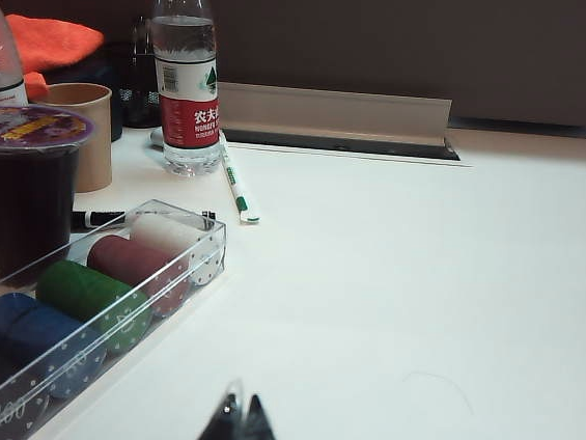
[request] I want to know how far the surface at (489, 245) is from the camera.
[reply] About 44.1 centimeters from the camera.
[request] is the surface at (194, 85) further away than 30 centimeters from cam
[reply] Yes.
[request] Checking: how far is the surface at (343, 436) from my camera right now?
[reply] It's roughly 25.5 centimeters from the lens.
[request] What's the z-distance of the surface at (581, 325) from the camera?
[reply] About 35.0 centimeters.
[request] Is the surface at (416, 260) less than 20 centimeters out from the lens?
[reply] No.
